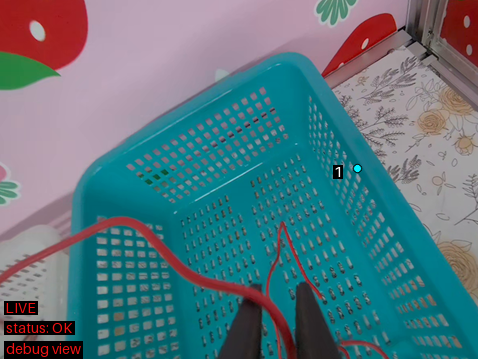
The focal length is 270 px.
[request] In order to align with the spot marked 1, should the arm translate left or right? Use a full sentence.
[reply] To bring the tool in line with the spot marked 1, nudge it right.
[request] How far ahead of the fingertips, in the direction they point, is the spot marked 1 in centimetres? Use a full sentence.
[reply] To be level with the spot marked 1, the gripper must still advance 11.2 cm.
